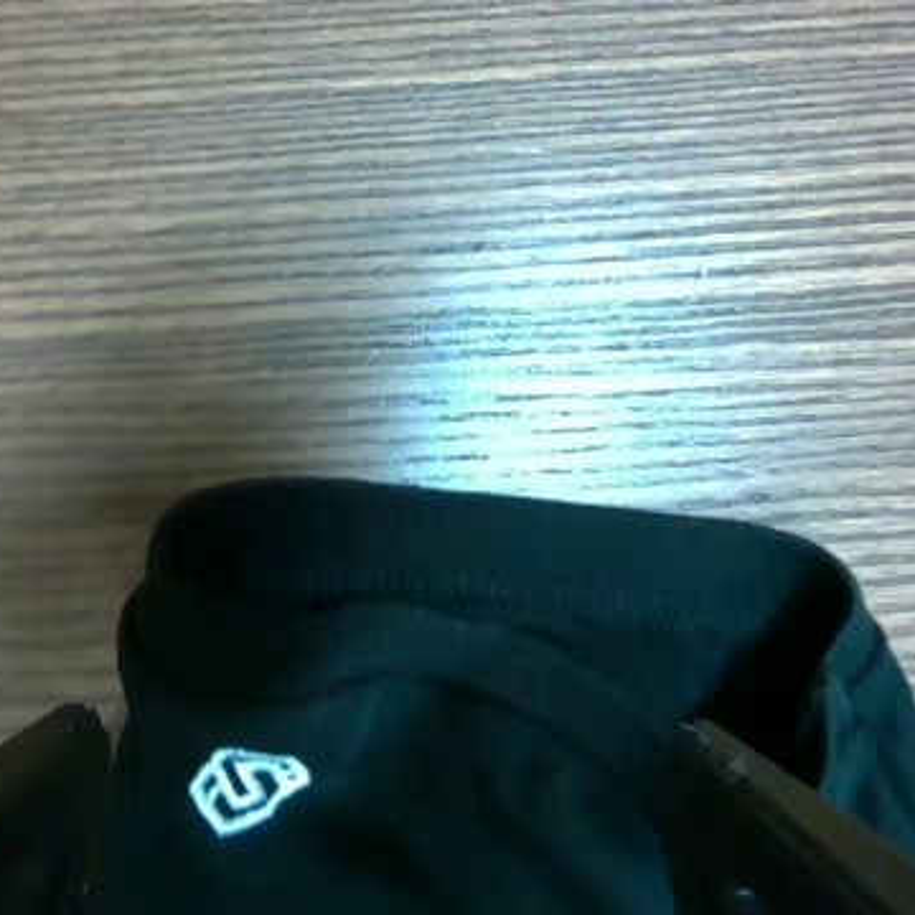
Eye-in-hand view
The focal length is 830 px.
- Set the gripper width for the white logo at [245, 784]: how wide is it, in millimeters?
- 15 millimeters.
